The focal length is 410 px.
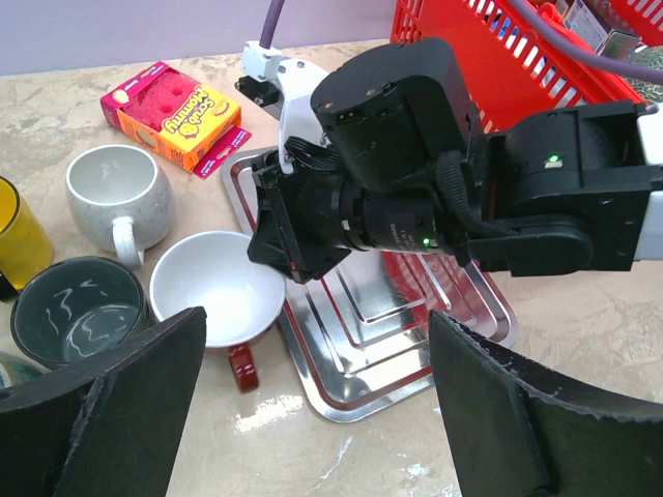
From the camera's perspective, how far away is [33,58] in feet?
1.713

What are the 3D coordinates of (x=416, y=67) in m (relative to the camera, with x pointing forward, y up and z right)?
(0.173, 0.079, 0.034)

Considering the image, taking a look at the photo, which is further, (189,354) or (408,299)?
(408,299)

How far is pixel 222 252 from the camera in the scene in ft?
1.246

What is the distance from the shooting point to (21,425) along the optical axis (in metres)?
0.061

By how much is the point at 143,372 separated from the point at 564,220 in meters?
0.179

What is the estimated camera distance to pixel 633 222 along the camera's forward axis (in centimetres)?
17.8

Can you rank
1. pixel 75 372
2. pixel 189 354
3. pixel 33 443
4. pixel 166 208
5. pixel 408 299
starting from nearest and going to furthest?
1. pixel 33 443
2. pixel 75 372
3. pixel 189 354
4. pixel 166 208
5. pixel 408 299

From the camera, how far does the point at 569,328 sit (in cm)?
48.4

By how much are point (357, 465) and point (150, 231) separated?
0.968ft

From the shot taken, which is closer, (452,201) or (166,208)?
(452,201)

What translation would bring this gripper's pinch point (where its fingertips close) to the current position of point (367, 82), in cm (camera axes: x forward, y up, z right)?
(3.7, 10.2, 2.2)

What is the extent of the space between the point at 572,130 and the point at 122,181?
1.288 feet

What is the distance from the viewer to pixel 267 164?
0.278m

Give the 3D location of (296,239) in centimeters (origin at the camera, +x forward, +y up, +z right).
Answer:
(28.4, 0.9, -2.9)

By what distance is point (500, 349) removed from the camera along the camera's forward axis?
104 mm

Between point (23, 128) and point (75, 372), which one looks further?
point (23, 128)

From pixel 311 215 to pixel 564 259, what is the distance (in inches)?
6.01

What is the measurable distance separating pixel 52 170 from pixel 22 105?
11.9 centimetres

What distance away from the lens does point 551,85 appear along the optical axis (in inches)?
15.44

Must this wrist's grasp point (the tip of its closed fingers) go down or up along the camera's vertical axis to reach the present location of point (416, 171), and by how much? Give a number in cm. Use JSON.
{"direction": "up", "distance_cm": 6.5}

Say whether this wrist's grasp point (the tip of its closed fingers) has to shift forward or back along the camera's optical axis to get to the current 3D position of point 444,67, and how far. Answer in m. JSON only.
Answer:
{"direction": "forward", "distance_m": 0.030}

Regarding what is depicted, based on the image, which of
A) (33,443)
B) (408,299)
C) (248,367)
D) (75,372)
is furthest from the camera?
(408,299)

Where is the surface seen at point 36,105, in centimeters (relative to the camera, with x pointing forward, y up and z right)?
(50.6, 18.6, -38.2)

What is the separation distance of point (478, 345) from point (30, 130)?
1.913ft

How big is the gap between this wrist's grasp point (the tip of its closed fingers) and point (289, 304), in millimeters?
287

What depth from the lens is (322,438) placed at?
0.369 metres
